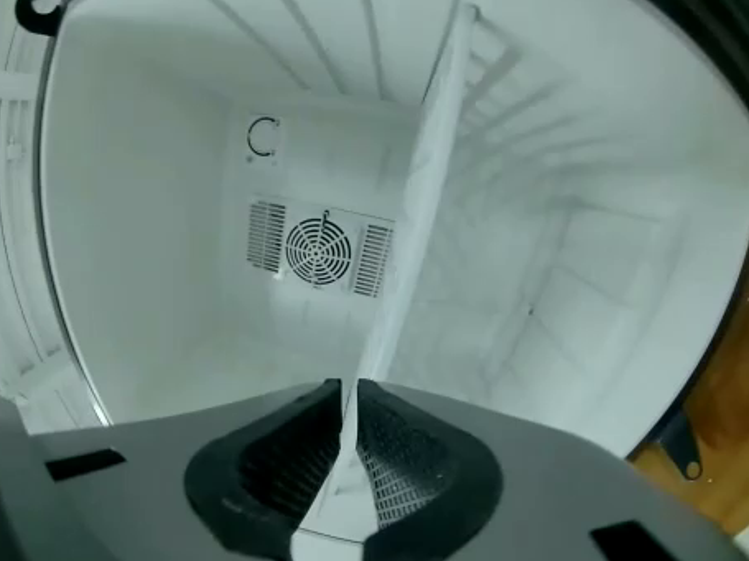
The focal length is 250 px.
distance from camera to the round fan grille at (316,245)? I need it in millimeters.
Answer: The range from the camera to the round fan grille at (316,245) is 291 mm.
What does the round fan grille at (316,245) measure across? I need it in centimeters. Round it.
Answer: Measured across, the round fan grille at (316,245) comes to 8 cm.
